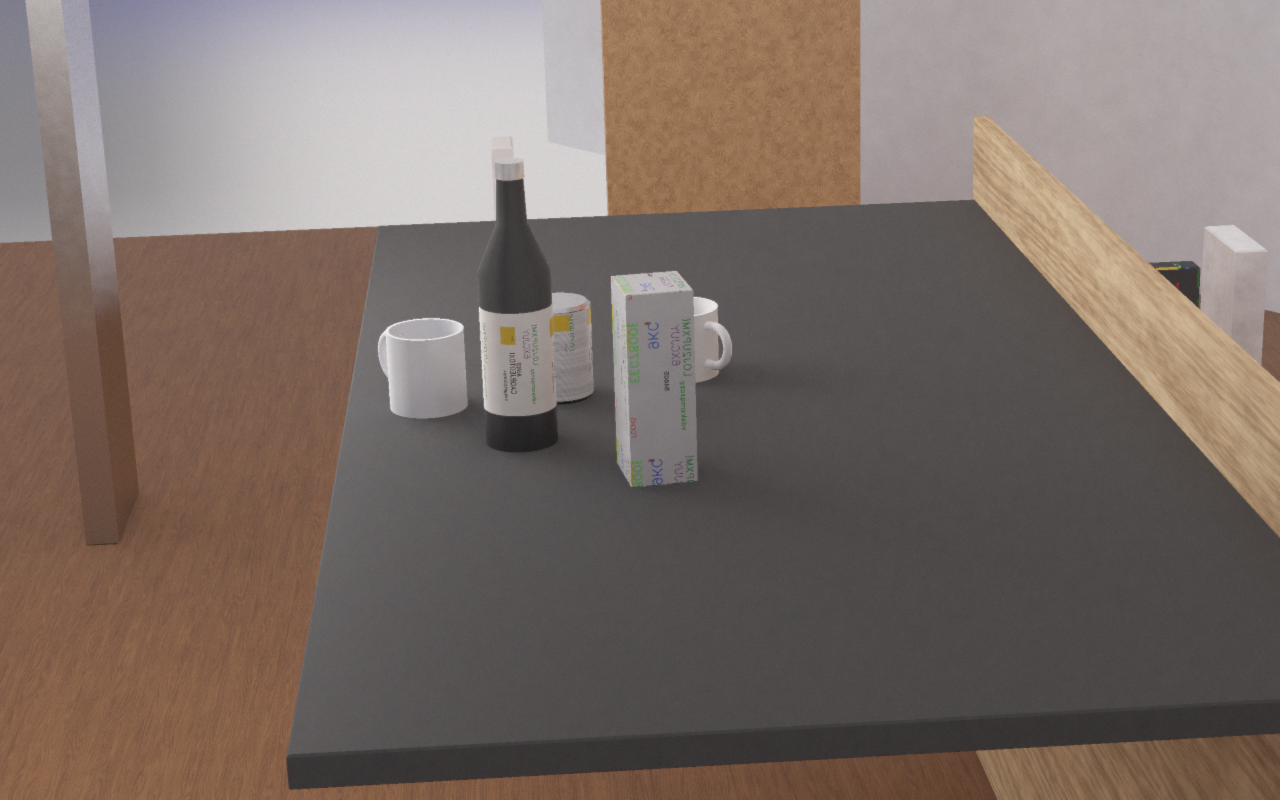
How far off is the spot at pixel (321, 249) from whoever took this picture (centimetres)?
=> 677
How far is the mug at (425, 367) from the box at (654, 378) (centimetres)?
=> 34
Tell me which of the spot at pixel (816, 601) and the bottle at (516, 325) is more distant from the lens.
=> bottle at (516, 325)
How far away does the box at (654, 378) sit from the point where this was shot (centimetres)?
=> 226
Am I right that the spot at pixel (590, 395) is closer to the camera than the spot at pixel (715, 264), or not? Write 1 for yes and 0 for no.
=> 1
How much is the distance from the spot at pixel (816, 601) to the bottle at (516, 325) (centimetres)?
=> 51
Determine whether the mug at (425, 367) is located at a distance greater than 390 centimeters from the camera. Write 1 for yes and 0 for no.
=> 0
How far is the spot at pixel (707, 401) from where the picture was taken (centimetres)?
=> 254
